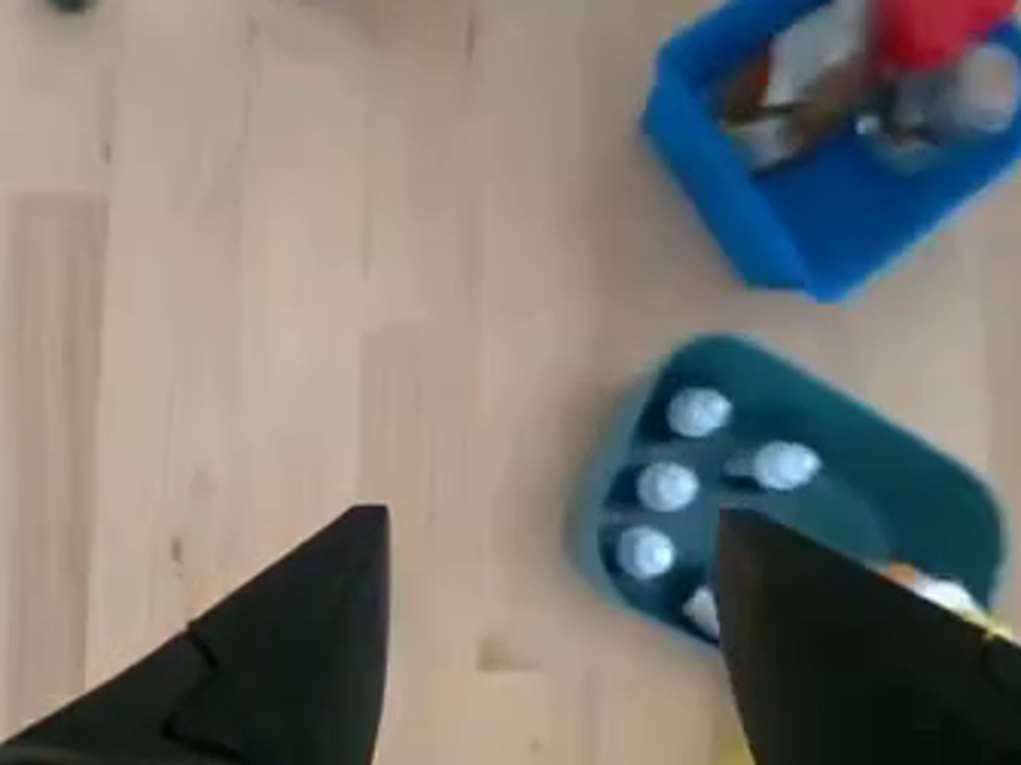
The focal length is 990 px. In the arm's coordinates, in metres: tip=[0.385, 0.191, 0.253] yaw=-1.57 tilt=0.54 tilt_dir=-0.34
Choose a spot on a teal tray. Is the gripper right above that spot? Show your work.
Teal tray: at (891, 507)
Spot straight below the gripper: (354, 539)
Offset right in the picture ~ 0.219 m
Offset up in the picture ~ 0.014 m
Picture right, in the arm's axes = (cos(yaw), sin(yaw)) = (cos(-1.57), sin(-1.57)) = (0.001, -1.000)
Picture up, in the arm's axes = (-sin(yaw), cos(yaw)) = (1.000, 0.001)
Move = offset right * picture right + offset up * picture up = 0.219 * (0.001, -1.000) + 0.014 * (1.000, 0.001) = (0.014, -0.219) m
Goal = tip + move = (0.385, 0.191) + (0.014, -0.219) = (0.399, -0.028) m
Length of the move = sqrt(0.014**2 + (-0.219)**2) = 0.219 m
Lined up (within 0.02 m)? 0.219 >= 0.02, so no
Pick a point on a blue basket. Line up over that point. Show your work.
Blue basket: at (824, 220)
Spot straight below the gripper: (354, 539)
Offset right in the picture ~ 0.202 m
Offset up in the picture ~ 0.138 m
Picture right, in the arm's axes = (cos(yaw), sin(yaw)) = (cos(-1.57), sin(-1.57)) = (0.001, -1.000)
Picture up, in the arm's axes = (-sin(yaw), cos(yaw)) = (1.000, 0.001)
Move = offset right * picture right + offset up * picture up = 0.202 * (0.001, -1.000) + 0.138 * (1.000, 0.001) = (0.138, -0.202) m
Goal = tip + move = (0.385, 0.191) + (0.138, -0.202) = (0.523, -0.011) m
Length of the move = sqrt(0.138**2 + (-0.202)**2) = 0.245 m
Lined up before moving (within 0.02 m)? 0.245 >= 0.02, so no
